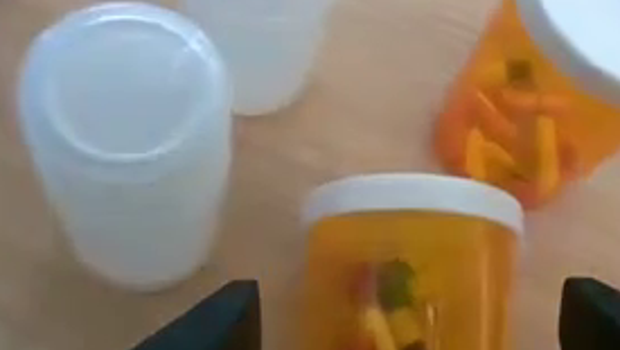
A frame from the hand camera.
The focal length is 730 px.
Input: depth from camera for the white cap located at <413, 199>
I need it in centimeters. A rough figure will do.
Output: 12 cm
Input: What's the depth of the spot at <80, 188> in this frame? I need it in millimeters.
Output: 112 mm
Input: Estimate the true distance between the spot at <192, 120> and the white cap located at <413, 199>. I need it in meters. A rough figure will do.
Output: 0.04 m
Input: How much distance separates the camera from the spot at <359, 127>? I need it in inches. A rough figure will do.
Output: 7 in
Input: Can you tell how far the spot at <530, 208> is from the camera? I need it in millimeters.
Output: 181 mm
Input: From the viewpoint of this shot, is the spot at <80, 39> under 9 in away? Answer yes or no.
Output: yes
